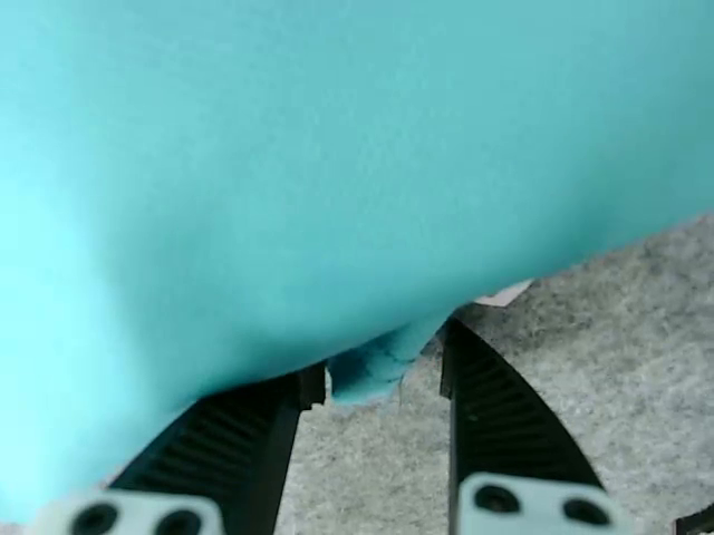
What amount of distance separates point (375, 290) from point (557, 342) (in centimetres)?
5.5

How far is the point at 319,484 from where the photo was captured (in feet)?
0.505

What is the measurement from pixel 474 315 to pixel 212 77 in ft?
0.256

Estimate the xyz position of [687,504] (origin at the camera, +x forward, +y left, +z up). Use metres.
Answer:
(0.164, -0.112, -0.079)

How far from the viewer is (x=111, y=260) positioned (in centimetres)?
10.3

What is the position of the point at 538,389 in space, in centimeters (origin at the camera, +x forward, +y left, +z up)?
(13.4, -5.1, -3.4)

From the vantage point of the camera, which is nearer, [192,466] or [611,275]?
[192,466]

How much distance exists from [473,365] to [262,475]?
4.7cm

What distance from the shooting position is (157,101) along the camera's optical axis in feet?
0.284

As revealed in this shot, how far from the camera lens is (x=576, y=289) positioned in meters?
0.117

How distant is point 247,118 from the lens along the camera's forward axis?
0.086 metres

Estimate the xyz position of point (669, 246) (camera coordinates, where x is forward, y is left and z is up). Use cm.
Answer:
(11.1, -7.1, 0.3)

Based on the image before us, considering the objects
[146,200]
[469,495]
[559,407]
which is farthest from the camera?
[559,407]

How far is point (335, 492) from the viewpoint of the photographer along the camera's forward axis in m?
0.156

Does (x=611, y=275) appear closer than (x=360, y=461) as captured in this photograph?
Yes

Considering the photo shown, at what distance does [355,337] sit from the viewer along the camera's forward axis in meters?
0.108

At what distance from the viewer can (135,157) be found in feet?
0.301

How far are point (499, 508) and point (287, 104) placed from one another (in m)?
0.071

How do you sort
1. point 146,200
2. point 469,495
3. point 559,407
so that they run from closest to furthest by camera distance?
point 469,495 < point 146,200 < point 559,407

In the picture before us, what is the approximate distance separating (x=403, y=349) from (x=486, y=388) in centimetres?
2.2

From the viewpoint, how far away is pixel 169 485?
0.269ft

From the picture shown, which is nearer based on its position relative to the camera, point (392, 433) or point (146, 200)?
point (146, 200)

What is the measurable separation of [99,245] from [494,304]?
0.285ft
